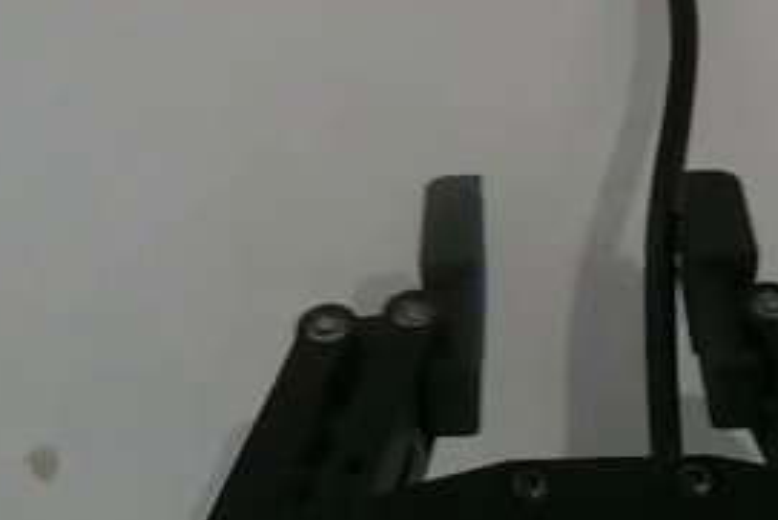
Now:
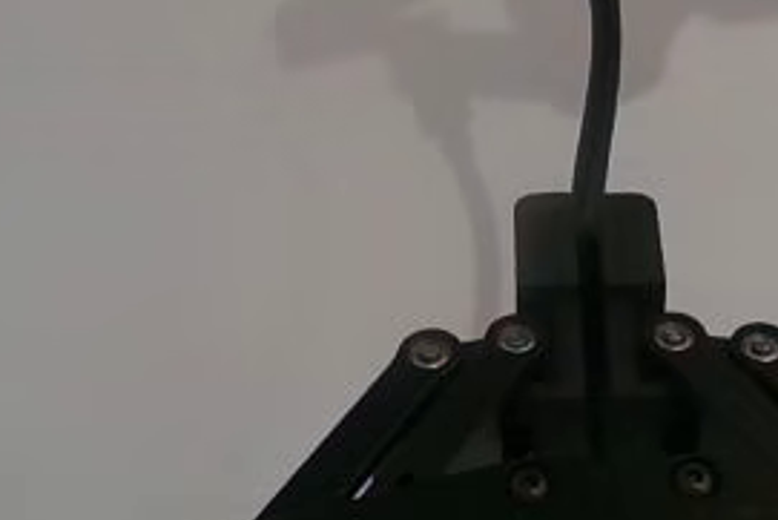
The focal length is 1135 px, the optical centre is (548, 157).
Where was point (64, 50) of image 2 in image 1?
out of view
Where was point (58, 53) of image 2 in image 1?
out of view
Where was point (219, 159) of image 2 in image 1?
out of view
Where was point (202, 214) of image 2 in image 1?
out of view
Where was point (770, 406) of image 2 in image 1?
on the gripper
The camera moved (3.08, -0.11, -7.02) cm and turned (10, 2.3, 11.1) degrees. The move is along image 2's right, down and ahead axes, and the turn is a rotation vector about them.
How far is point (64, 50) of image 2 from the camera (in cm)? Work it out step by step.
Match in image 1: out of view, so can't triangulate
Estimated depth: about 33.3 cm
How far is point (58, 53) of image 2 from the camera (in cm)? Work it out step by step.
Match in image 1: out of view, so can't triangulate
Estimated depth: about 33.2 cm
